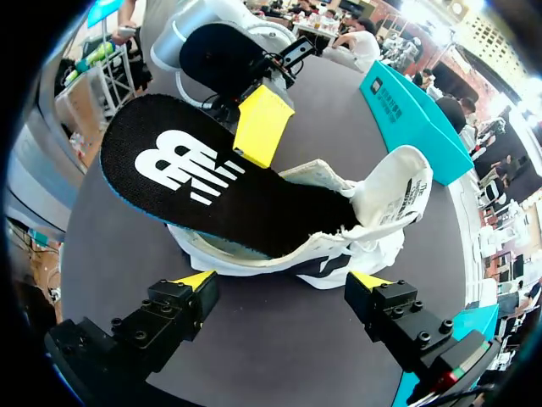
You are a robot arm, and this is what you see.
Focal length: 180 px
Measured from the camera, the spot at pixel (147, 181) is 2.4 inches away.
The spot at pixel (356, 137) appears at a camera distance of 13.8 inches.
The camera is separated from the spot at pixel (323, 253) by 5.2 inches.
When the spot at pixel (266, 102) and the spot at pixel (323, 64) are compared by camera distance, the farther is the spot at pixel (323, 64).
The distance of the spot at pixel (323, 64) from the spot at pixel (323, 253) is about 28.7 inches.
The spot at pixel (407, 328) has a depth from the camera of 1.6 inches.
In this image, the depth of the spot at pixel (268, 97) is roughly 3.5 inches.
